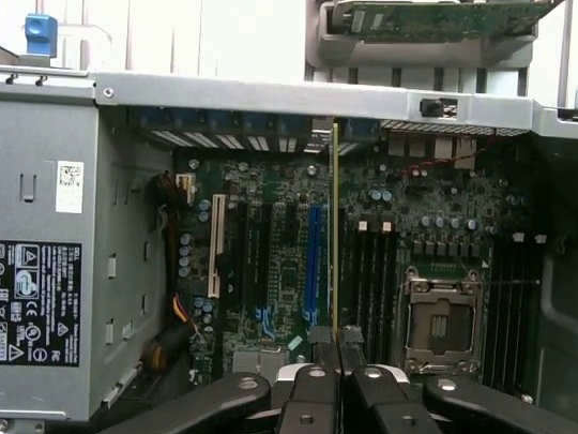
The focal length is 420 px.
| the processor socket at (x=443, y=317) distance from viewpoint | 14.4in |
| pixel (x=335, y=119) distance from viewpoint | 9.8in |
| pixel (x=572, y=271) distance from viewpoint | 13.3in |
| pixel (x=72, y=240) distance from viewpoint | 8.6in |
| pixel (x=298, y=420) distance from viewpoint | 3.3in |
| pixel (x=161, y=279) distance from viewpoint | 13.6in |
